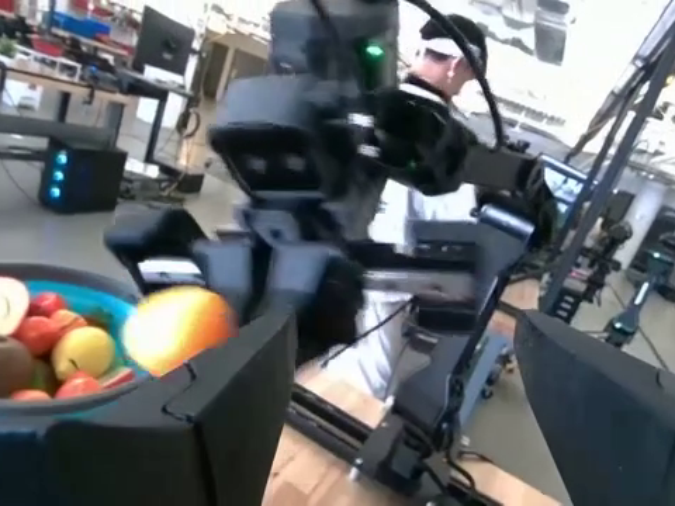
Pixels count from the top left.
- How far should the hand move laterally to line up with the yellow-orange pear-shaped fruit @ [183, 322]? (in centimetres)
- 7 centimetres to the left.
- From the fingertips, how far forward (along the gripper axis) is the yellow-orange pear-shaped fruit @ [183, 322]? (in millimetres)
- 32 millimetres.
